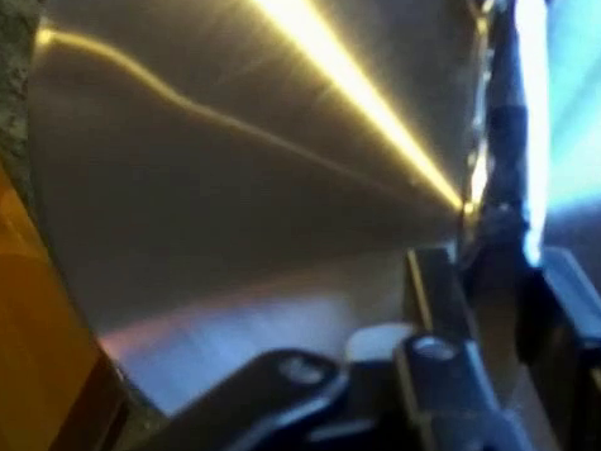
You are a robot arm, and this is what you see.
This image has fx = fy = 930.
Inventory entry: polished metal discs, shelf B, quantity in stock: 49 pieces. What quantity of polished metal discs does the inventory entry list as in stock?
The inventory entry lists 49 pieces in stock.
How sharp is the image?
The image is rather soft and blurry, without crisp detail.
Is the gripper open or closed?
Partly open, with a gap between its jaws.
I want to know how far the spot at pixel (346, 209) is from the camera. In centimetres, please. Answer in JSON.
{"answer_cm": 18.8}
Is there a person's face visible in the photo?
No, there is no face visible in the photo.
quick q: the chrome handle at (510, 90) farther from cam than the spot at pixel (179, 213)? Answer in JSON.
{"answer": false}
